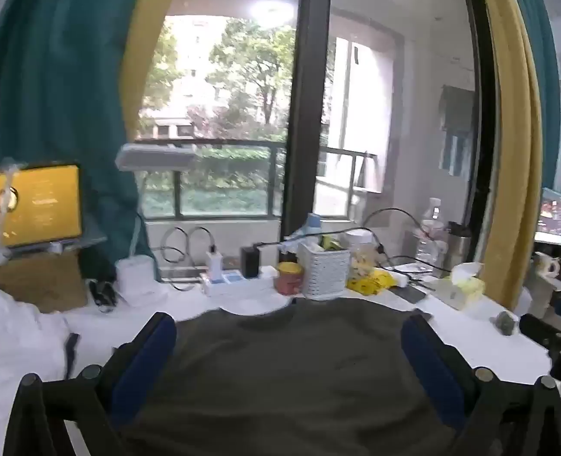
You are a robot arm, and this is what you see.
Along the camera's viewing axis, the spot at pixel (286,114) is 59 cm out.
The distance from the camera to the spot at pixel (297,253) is 58 cm.
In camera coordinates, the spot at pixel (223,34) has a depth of 48 cm.
